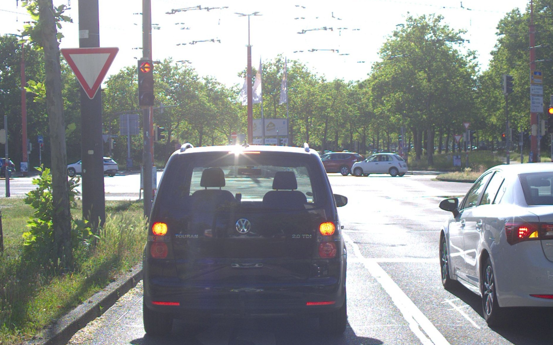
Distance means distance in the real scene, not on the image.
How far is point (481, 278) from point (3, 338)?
489 centimetres

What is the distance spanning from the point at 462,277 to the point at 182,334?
410 centimetres

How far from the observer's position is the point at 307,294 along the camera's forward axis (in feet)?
26.0

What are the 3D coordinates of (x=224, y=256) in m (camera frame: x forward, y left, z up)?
(8.00, 0.41, -0.66)

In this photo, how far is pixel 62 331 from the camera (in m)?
8.28

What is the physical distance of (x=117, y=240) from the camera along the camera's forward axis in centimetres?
1380

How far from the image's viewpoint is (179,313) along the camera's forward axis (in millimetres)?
7964

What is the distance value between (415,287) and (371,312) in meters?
2.15

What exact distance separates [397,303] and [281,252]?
3019 mm

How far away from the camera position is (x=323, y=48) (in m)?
36.7

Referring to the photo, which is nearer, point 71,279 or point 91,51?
point 71,279

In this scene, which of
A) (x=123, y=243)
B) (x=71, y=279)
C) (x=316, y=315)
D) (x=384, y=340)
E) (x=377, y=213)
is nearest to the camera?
(x=316, y=315)

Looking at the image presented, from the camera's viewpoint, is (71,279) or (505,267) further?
(71,279)

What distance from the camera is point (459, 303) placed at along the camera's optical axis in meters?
10.7

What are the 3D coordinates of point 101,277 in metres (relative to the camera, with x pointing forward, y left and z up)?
(11.32, 1.96, -1.17)

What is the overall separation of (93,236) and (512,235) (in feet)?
19.8

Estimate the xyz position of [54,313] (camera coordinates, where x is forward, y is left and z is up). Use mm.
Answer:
(8954, 1965, -1244)

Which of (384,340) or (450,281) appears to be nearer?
(384,340)

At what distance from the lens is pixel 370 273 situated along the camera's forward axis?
529 inches

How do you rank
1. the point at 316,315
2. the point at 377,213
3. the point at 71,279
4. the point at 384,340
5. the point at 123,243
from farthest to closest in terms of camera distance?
the point at 377,213, the point at 123,243, the point at 71,279, the point at 384,340, the point at 316,315

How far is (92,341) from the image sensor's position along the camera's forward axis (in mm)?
8428

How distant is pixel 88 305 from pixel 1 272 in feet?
5.25

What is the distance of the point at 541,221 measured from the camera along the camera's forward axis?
27.0 feet
